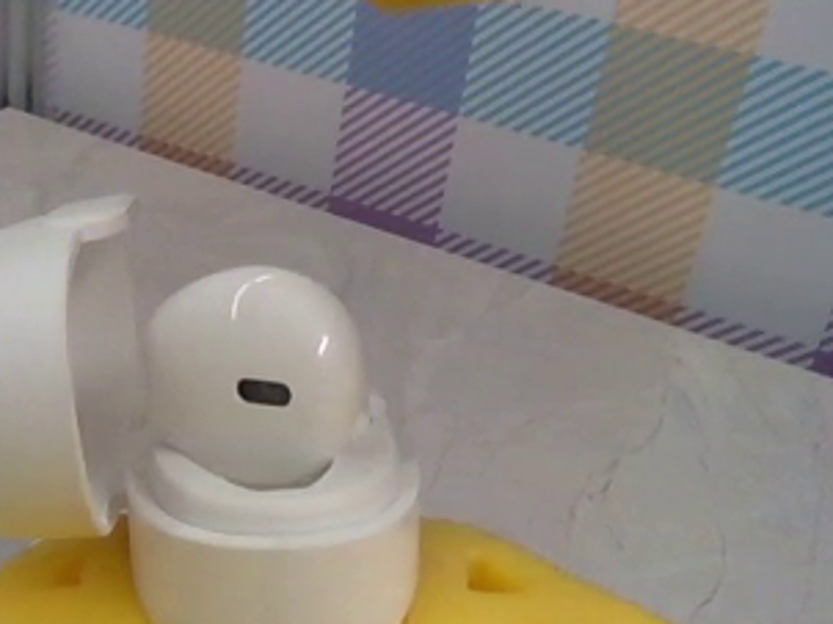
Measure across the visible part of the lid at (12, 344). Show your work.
Actual size ≈ 2.0 cm
Edge pixels: (4, 230), (27, 536)
Size in pixels = sqrt((27 - 4)^2 + (536 - 230)^2) = 307 px
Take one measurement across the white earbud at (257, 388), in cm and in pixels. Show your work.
Actual size ≈ 1.4 cm
Edge pixels: (257, 269), (257, 487)
Size in pixels = 487 - 269 = 218 px
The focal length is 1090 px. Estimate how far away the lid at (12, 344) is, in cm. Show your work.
Distance = focal length * actual size / size in pixels = 1090 * 2.0 / 307 = 7.1 cm
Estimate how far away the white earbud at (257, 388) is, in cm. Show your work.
Distance = focal length * actual size / size in pixels = 1090 * 1.4 / 218 = 7.0 cm
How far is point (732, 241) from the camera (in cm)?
70.0
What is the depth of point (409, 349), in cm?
62.0
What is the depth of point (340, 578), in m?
0.066
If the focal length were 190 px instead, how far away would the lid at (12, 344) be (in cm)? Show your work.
Distance = focal length * actual size / size in pixels = 190 * 2.0 / 307 = 1.2 cm
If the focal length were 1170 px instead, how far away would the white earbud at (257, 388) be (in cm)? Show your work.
Distance = focal length * actual size / size in pixels = 1170 * 1.4 / 218 = 7.5 cm
